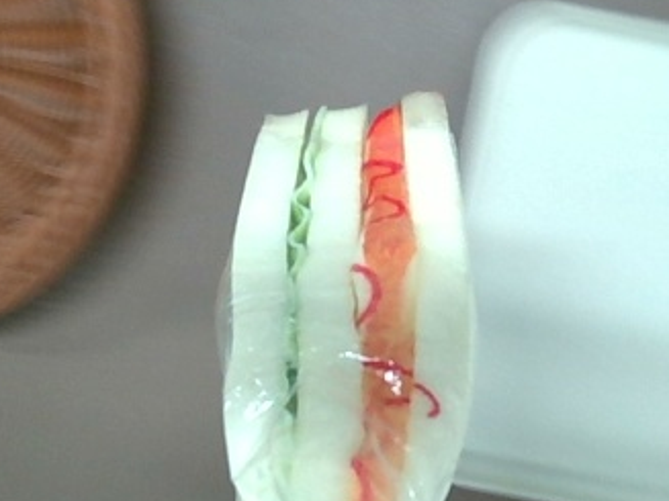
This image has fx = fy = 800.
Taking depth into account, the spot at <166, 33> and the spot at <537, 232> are 0.23 m apart.
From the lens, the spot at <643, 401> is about 0.43 m away.
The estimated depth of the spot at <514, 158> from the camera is 0.43 m.
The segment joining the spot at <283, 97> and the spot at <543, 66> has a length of 0.14 m.
